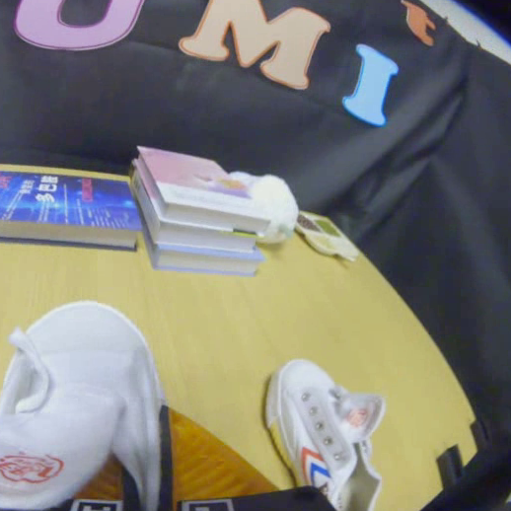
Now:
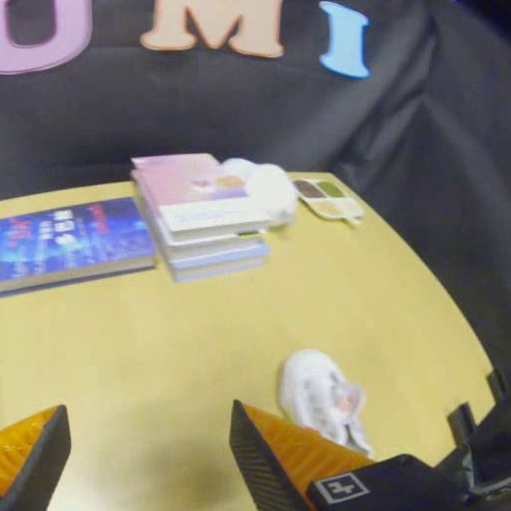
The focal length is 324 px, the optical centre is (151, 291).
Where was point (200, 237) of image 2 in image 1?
[194, 221]
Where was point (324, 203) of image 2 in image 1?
[319, 237]
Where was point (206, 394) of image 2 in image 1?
[171, 389]
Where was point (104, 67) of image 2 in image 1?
[134, 62]
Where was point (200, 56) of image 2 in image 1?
[228, 72]
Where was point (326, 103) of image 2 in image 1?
[336, 145]
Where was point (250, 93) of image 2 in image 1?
[266, 119]
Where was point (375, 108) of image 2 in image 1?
[383, 159]
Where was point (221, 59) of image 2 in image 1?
[247, 79]
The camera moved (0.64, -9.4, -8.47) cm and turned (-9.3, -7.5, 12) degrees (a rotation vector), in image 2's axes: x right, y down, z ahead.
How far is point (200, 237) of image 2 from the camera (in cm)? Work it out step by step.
Match in image 1: (194, 221)
Lens distortion: too large to triangulate
Depth by eye: about 46.2 cm
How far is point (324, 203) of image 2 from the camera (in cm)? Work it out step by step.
Match in image 1: (319, 237)
Lens distortion: too large to triangulate
Depth by eye: about 64.6 cm
